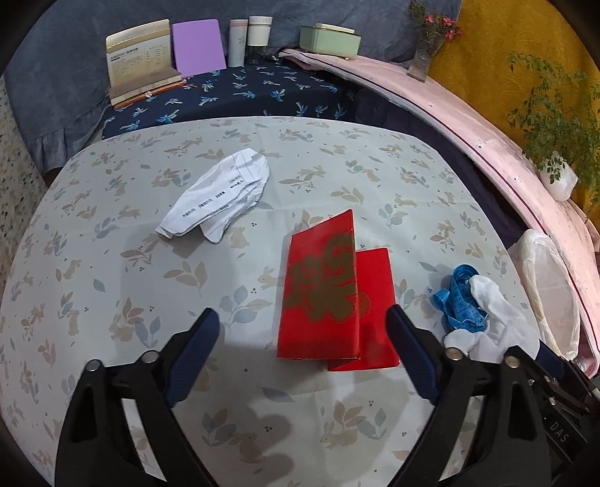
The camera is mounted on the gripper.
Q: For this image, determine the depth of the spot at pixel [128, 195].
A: about 192 mm
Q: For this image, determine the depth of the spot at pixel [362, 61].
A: about 664 mm
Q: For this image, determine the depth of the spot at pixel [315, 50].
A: about 580 mm
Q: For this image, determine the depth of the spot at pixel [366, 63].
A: about 668 mm
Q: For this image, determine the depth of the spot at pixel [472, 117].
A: about 557 mm
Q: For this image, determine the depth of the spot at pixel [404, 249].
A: about 197 mm
